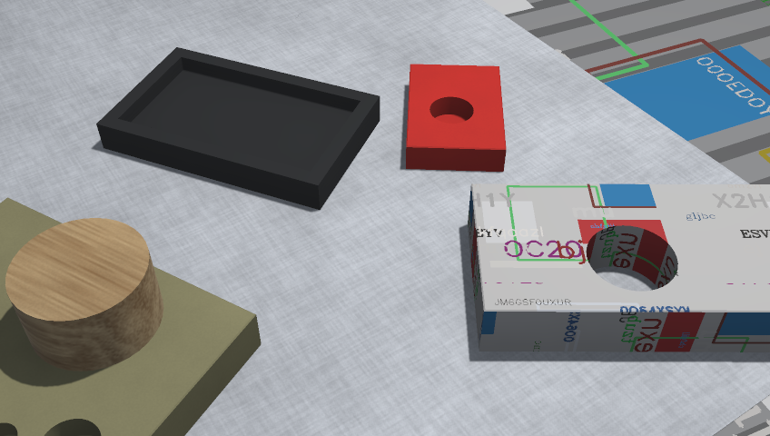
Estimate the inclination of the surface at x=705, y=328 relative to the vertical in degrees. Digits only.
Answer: 0
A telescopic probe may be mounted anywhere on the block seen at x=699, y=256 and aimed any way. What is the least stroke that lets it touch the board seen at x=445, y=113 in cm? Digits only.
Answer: 4
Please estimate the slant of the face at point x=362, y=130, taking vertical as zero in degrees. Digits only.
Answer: 1
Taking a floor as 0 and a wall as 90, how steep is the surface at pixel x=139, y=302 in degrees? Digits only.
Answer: 90
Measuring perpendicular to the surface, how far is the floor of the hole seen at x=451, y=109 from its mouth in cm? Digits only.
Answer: 1
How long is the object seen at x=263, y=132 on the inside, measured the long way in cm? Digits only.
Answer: 10
